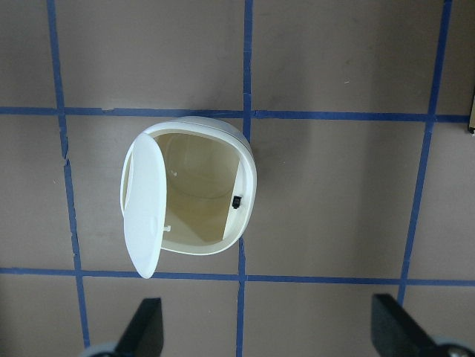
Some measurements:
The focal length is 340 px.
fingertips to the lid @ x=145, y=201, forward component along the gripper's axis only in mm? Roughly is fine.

123 millimetres

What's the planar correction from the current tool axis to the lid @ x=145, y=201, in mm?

88 millimetres to the left, 29 millimetres up

